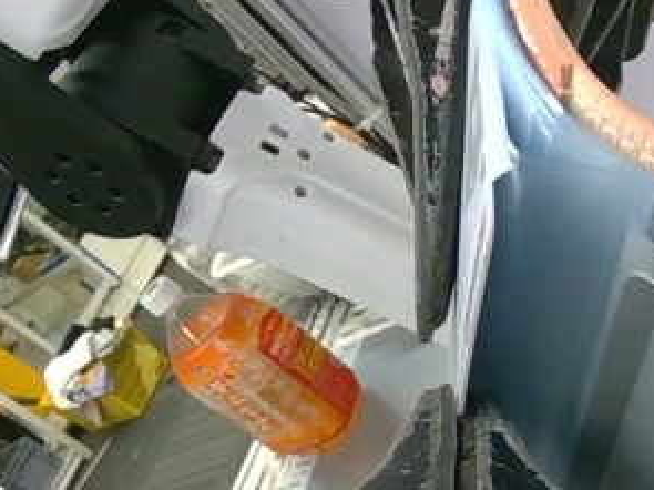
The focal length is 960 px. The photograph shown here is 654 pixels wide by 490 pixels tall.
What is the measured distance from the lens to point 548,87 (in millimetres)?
114

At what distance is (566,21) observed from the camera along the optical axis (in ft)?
0.53

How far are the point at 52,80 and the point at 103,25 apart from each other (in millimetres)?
38

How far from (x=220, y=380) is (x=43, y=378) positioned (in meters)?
3.34

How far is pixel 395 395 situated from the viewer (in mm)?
820

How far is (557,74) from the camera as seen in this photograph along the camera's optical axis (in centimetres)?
11.4

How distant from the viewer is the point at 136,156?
38.7 cm

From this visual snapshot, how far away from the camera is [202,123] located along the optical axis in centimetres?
41.0

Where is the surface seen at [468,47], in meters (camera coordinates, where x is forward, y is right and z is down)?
(0.160, 0.024, -0.033)

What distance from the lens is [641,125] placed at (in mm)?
105

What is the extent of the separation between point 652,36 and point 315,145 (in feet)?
1.20

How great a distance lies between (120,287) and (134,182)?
13.790ft

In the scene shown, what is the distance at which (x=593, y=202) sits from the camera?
0.357 feet

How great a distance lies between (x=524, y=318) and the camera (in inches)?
4.87

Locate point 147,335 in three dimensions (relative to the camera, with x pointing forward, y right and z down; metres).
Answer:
(3.748, -0.659, 0.349)

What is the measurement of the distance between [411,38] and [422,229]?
1.28 inches

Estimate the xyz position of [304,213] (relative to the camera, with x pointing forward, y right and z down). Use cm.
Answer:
(40.5, -0.7, -1.2)
